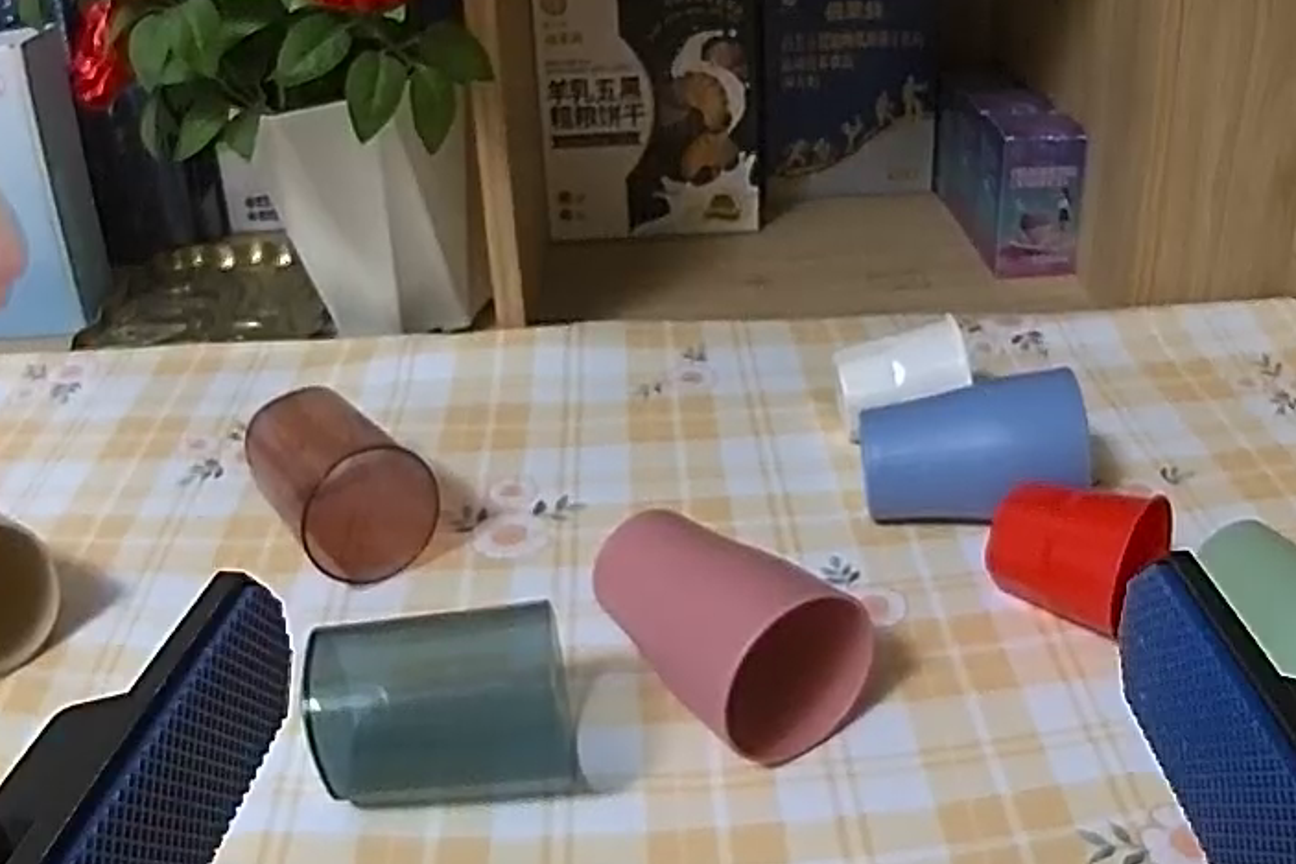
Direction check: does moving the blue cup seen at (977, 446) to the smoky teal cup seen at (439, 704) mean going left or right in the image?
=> left
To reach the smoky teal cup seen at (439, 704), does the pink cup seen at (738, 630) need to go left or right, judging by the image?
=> left
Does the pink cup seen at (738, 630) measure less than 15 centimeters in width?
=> yes
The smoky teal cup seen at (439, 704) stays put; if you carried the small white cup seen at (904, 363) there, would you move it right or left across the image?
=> left
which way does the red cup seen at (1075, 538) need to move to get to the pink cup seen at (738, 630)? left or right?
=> left
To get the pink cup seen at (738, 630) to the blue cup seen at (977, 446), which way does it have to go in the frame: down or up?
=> up
